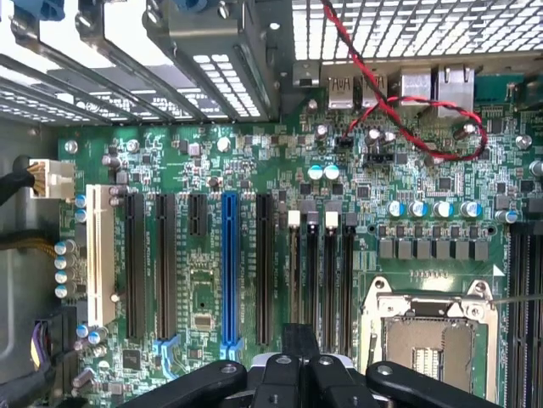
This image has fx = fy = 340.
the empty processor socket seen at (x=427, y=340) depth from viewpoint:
0.193 m
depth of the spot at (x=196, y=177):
0.207 m
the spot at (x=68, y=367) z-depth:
0.208 m
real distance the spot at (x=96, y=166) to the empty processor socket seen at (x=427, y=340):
0.229 m
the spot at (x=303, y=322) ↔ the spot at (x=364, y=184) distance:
0.090 m
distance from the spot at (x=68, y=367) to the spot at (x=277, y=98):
0.209 m
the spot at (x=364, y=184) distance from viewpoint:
0.196 m
